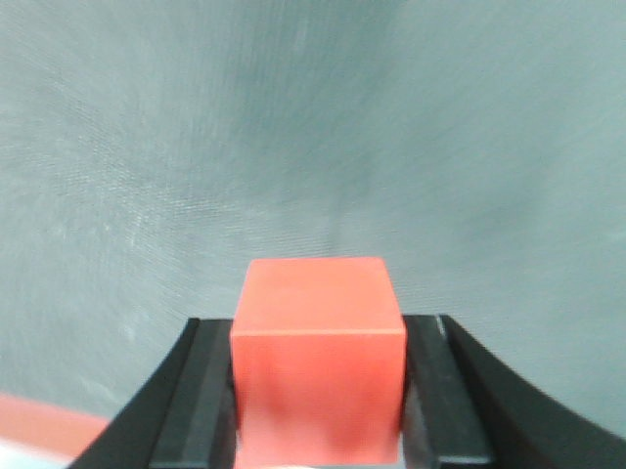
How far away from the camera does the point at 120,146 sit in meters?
0.201

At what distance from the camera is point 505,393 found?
0.273 feet

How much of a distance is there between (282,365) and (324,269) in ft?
0.102

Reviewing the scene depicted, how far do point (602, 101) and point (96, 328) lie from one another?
9.00 inches

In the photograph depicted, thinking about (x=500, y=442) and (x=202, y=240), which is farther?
(x=202, y=240)

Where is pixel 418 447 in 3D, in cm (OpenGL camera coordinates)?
(1.9, -4.2, -8.8)

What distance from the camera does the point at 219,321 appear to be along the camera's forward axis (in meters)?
0.110

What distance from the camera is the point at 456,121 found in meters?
0.189

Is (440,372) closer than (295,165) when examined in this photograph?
Yes

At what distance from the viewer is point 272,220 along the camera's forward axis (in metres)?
0.203

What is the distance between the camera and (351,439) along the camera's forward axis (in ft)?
0.334

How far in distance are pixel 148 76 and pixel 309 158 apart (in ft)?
0.235

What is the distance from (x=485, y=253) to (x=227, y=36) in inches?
5.28

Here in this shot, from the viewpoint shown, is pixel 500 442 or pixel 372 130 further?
pixel 372 130

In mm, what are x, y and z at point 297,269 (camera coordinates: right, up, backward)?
(-4, -13, -120)

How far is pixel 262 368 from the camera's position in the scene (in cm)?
9.4

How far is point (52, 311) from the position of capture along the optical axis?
8.57 inches
